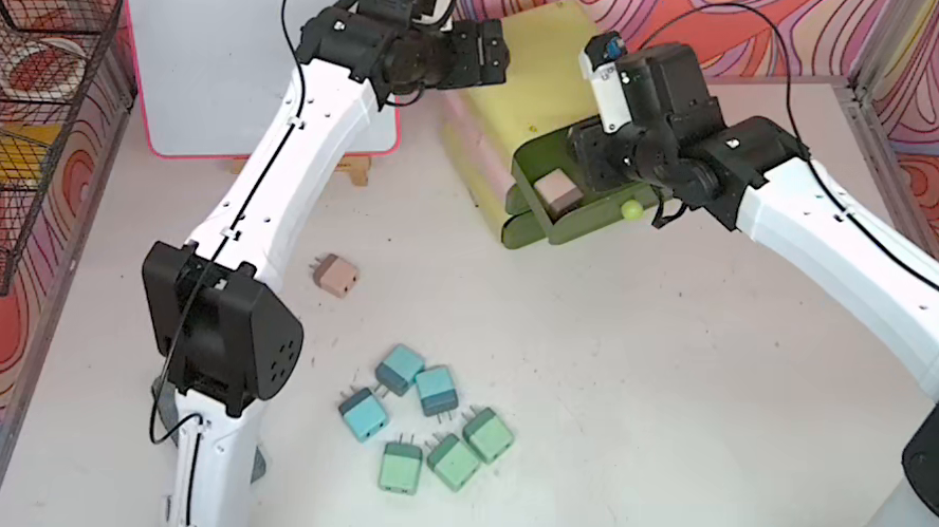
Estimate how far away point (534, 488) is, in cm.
85.1
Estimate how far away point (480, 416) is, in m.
0.879
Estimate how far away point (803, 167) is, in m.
0.569
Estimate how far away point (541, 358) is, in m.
0.936
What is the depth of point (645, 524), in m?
0.824
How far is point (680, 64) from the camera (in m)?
0.627
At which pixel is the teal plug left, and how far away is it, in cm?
(361, 409), 87.4 cm
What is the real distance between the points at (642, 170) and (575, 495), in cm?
38.5
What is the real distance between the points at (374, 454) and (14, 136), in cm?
49.3
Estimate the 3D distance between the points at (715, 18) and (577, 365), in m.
0.579
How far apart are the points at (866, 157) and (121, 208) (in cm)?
108.9
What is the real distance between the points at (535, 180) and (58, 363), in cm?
62.7
